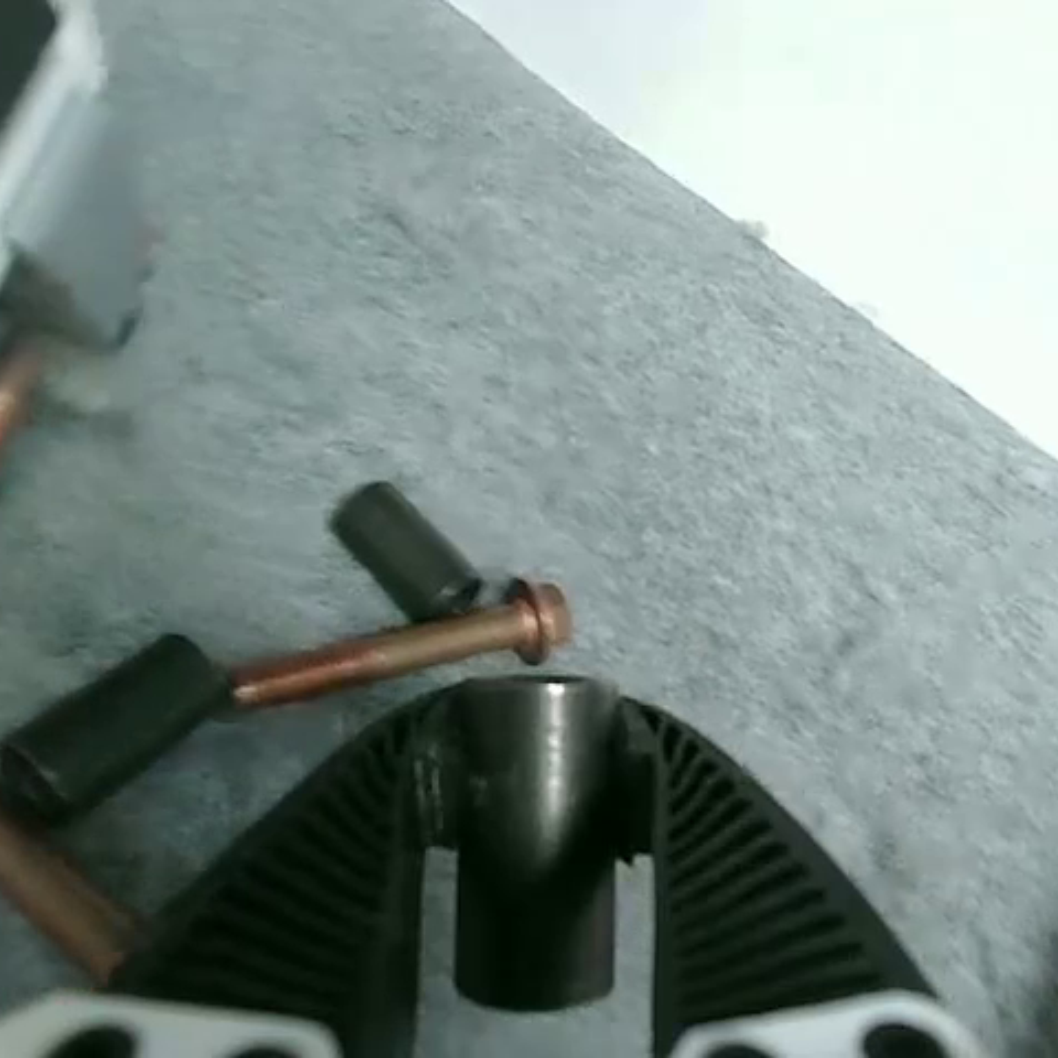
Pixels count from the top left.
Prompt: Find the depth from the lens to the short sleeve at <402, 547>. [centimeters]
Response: roughly 22.0 centimeters

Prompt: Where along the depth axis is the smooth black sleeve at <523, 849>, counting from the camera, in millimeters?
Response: roughly 114 millimeters

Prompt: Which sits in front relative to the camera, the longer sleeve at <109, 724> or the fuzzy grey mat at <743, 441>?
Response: the longer sleeve

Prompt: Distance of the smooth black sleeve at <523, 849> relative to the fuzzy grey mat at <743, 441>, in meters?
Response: roughly 0.233 meters

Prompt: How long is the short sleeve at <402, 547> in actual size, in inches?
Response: roughly 1.5 inches

